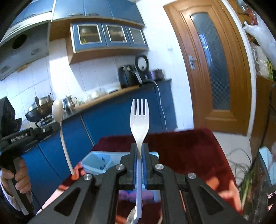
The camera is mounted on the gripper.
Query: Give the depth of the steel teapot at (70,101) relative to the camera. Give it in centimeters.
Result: 90.5 centimeters.
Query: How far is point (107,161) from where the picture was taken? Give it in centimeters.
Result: 26.4 centimeters.
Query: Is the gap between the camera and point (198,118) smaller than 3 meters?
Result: Yes.
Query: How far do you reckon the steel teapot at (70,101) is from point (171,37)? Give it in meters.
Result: 1.469 meters.
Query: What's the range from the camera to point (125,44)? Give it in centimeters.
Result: 105.0 centimeters.
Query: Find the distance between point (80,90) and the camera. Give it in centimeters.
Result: 105.9 centimeters.
